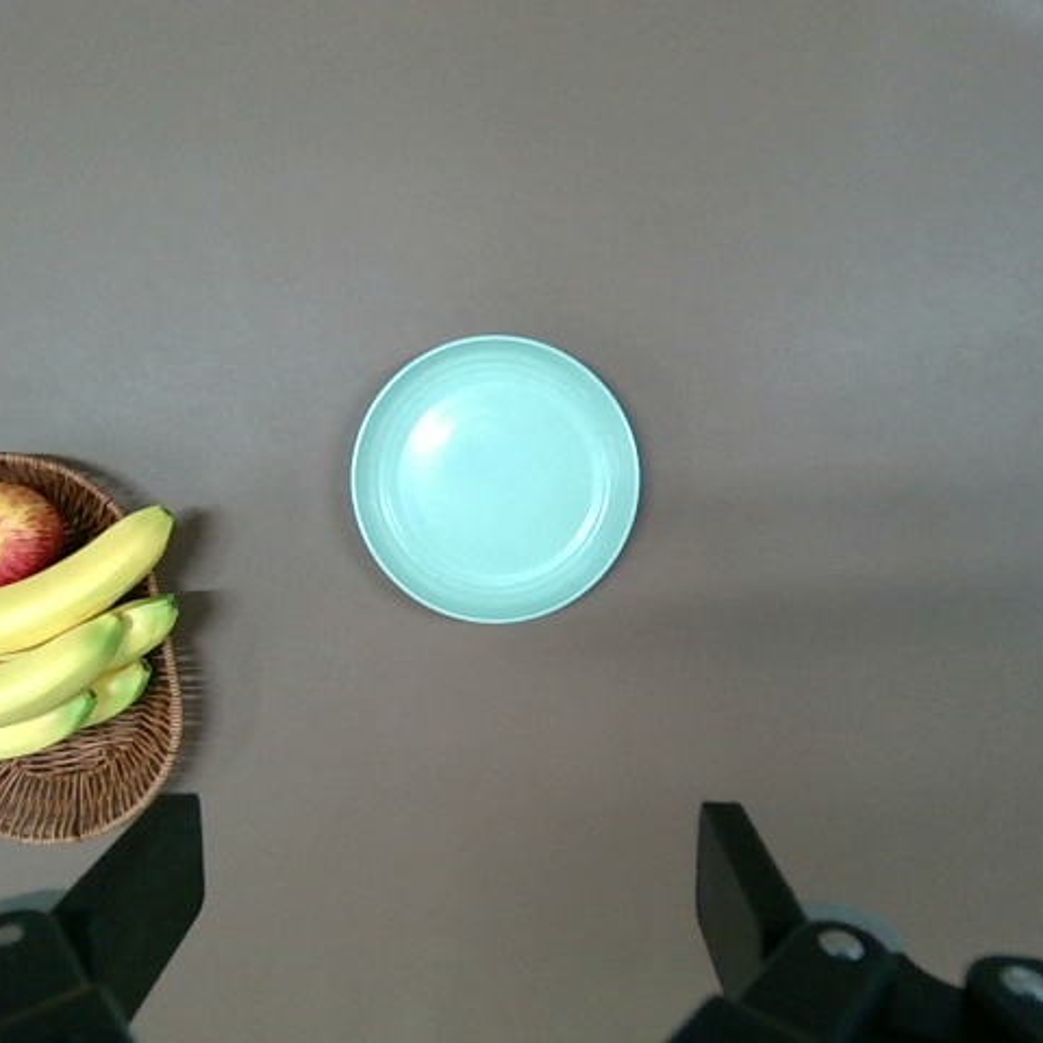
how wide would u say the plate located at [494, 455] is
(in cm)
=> 20 centimeters
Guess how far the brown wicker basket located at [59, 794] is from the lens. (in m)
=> 0.62 meters
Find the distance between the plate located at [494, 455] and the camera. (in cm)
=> 60 centimeters
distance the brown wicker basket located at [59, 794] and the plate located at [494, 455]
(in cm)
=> 41 centimeters
